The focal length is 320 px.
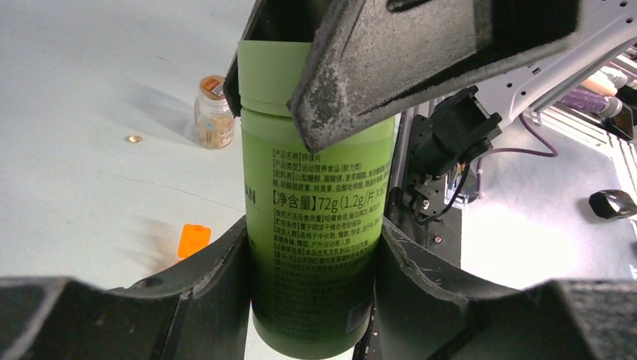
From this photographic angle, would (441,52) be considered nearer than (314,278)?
Yes

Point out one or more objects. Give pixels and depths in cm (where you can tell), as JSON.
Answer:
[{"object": "small clear jar", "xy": [213, 112]}, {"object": "green bottle", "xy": [318, 225], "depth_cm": 9.9}]

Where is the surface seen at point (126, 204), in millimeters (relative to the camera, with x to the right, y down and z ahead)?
(-224, 28, 370)

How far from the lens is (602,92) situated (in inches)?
32.79

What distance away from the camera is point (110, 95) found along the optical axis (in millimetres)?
430

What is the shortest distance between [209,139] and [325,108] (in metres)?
0.38

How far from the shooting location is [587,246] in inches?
22.34

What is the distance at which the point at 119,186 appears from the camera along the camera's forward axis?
1.234 ft

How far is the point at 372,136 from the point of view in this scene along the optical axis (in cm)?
9.2

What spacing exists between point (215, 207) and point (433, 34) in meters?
0.37

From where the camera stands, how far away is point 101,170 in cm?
37.9

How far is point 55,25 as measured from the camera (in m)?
0.46

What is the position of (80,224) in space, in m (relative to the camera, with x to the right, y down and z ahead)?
(-0.259, 0.048, 0.345)

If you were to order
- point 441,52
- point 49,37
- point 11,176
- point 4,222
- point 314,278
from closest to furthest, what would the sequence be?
point 441,52 → point 314,278 → point 4,222 → point 11,176 → point 49,37

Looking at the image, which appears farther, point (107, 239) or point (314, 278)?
point (107, 239)

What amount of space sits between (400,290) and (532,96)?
15.71 inches

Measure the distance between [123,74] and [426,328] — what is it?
0.52 meters

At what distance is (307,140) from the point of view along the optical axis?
2.97 inches
